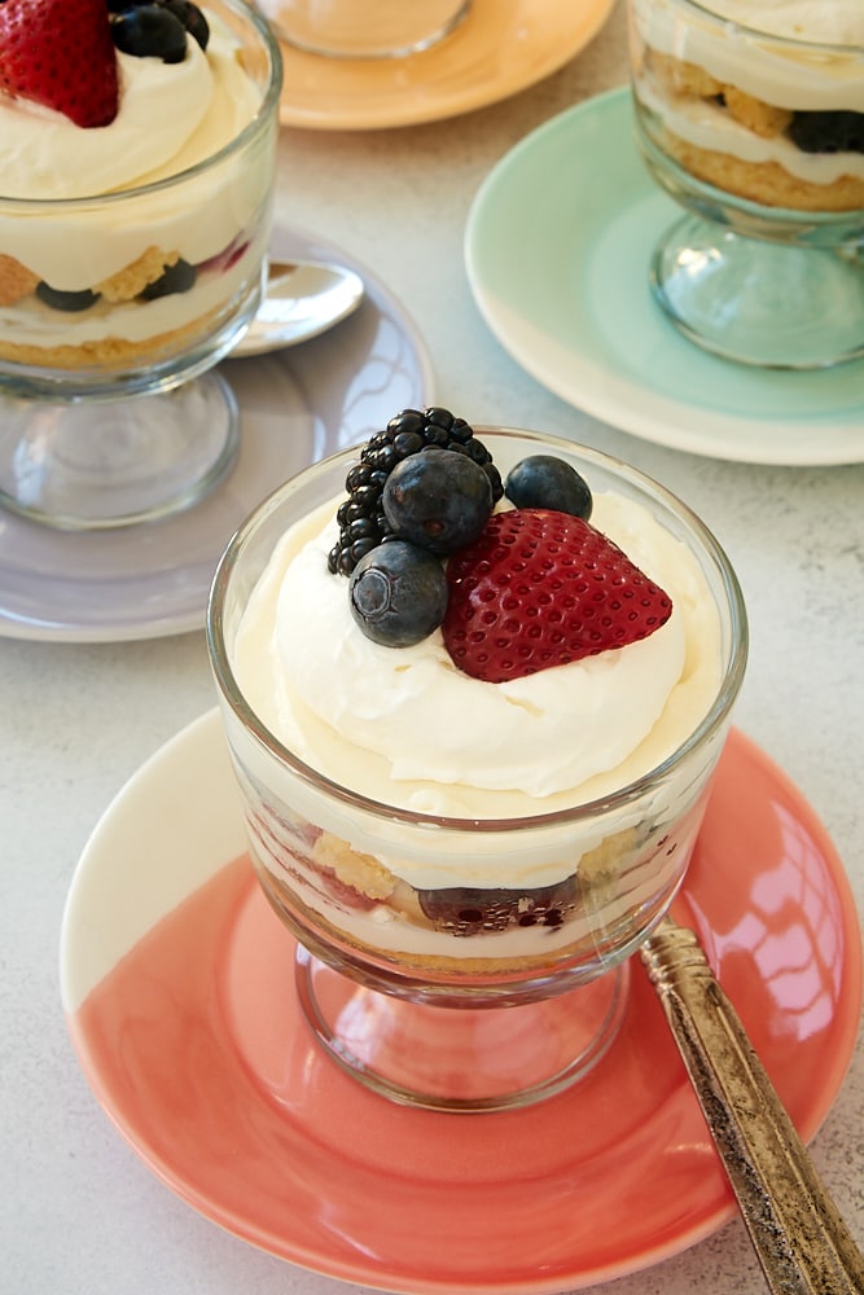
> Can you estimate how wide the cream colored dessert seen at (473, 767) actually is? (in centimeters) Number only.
8.3
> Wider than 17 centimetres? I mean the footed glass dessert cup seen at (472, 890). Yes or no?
no
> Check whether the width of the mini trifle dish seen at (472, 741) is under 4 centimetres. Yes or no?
no
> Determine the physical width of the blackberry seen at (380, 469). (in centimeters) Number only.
2.4
